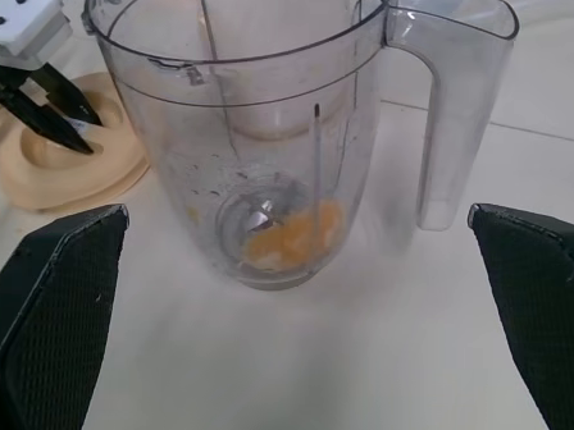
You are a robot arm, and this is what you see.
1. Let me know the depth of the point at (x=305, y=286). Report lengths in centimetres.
31.0 centimeters
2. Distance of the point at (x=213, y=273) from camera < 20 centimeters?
no
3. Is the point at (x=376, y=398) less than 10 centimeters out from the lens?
no
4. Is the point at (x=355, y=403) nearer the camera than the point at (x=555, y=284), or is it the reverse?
the point at (x=555, y=284)
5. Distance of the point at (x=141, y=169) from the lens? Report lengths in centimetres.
38.2 centimeters
